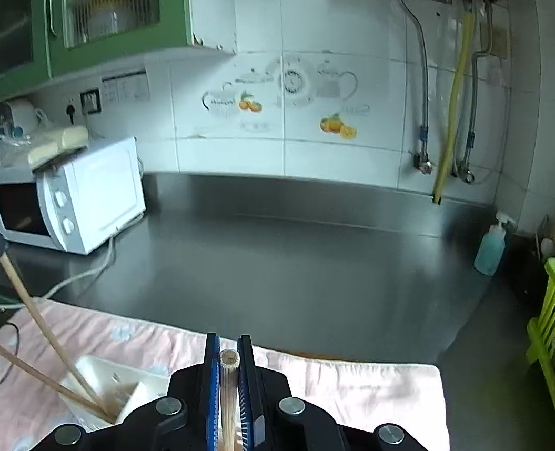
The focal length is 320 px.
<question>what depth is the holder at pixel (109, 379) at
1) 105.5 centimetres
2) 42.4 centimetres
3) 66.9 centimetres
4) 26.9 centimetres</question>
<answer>4)</answer>
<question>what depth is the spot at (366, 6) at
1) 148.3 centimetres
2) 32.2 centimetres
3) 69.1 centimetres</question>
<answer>3)</answer>
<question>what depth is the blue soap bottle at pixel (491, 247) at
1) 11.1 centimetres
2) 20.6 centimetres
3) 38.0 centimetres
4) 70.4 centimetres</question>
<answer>4)</answer>
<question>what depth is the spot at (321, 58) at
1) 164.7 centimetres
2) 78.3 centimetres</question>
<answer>2)</answer>
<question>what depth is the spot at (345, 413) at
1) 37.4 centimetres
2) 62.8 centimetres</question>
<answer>1)</answer>
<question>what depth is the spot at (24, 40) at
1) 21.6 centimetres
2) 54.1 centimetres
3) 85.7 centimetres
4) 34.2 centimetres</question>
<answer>2)</answer>
